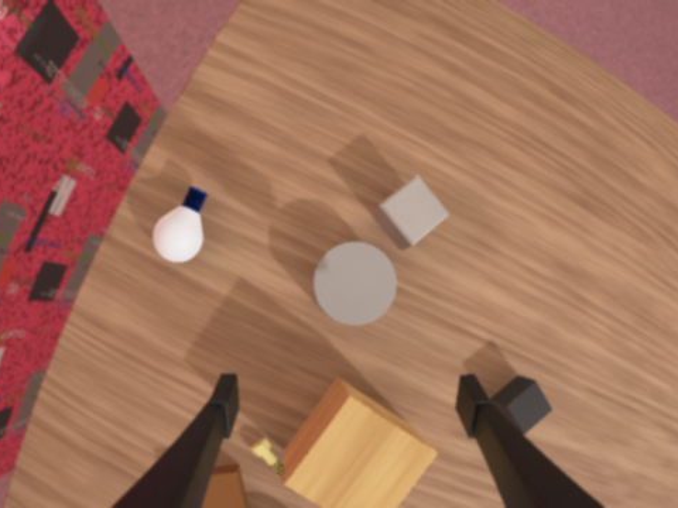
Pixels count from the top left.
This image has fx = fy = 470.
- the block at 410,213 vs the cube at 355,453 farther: The block.
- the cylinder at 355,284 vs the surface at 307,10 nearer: The cylinder at 355,284.
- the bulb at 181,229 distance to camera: 0.23 m.
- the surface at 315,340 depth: 0.26 m.
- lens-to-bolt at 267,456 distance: 0.24 m.
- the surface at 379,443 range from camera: 0.20 m.
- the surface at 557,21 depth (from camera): 1.19 m.
